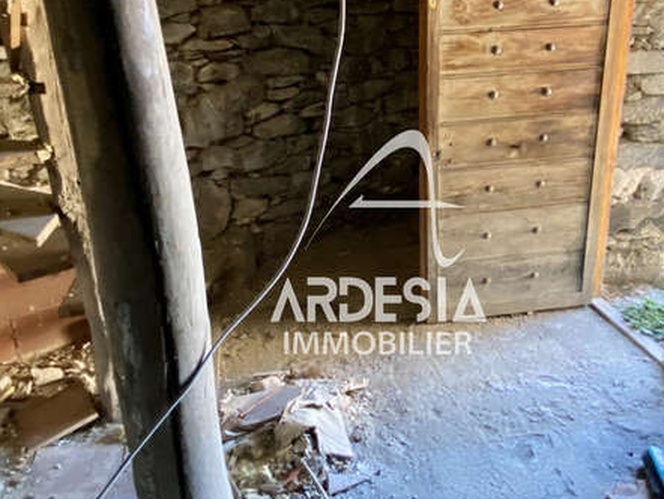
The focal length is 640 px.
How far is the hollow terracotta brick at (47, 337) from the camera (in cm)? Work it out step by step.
Endpoints: (15, 344), (89, 326)
True span ≈ 32.2 cm
Span in pixels = sqrt((89 - 15)^2 + (344 - 326)^2) = 76 px
Depth = focal length * true span / span in pixels = 640 * 32.2 / 76 = 271.2 cm
